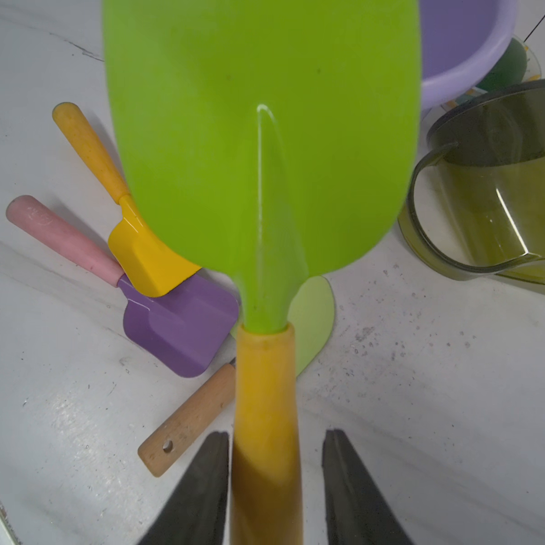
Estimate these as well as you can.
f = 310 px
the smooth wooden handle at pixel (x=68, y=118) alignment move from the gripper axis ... 194 millimetres to the left, 81 millimetres up
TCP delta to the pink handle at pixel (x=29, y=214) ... 201 millimetres to the left, 17 millimetres up, 177 millimetres forward
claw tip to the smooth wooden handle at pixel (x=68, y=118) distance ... 326 millimetres
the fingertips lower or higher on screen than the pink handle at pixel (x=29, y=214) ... lower
